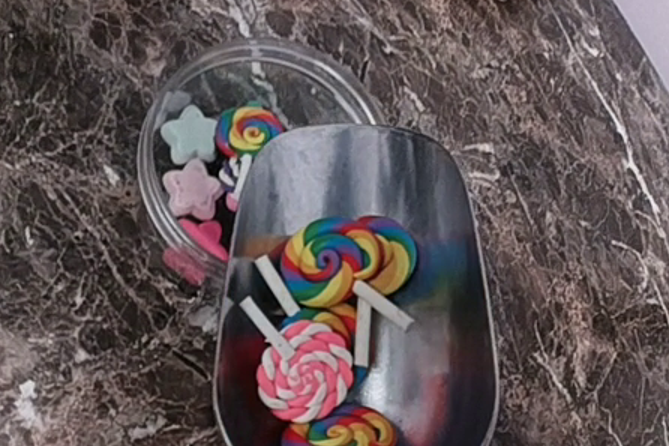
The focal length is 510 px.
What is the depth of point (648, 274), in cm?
35.7
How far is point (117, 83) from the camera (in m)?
0.19
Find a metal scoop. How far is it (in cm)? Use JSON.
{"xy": [431, 380], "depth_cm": 11.3}
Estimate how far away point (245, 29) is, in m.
0.22
